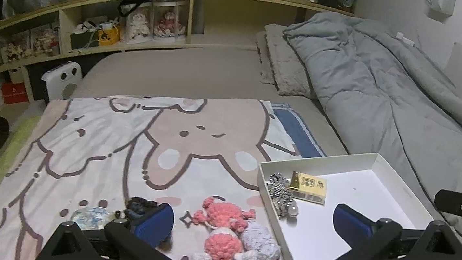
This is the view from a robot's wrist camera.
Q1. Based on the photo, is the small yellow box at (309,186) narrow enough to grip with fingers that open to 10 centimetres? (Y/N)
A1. Y.

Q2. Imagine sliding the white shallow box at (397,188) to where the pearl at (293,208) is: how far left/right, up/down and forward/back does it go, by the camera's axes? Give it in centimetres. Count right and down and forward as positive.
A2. [-26.1, +1.1, -8.2]

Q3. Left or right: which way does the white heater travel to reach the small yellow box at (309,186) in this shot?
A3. right

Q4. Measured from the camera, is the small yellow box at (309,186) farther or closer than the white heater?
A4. closer

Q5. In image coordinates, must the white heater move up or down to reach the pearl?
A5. down

